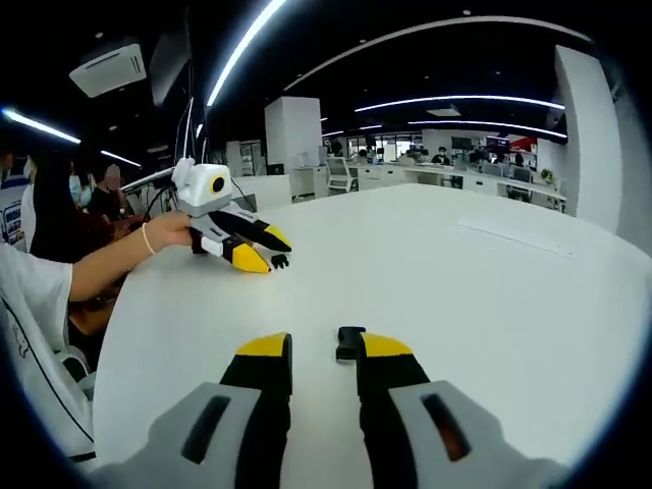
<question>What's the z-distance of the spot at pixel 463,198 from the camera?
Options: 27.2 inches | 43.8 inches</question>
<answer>27.2 inches</answer>
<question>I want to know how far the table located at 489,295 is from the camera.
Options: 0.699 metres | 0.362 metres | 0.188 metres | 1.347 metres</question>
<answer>0.188 metres</answer>
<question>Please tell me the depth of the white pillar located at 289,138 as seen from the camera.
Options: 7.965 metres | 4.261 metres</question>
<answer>4.261 metres</answer>
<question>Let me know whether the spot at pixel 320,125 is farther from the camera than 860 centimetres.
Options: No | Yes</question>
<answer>No</answer>
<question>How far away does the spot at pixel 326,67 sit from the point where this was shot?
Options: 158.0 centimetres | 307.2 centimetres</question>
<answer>307.2 centimetres</answer>
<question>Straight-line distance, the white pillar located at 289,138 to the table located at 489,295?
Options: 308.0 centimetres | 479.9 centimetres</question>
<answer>479.9 centimetres</answer>
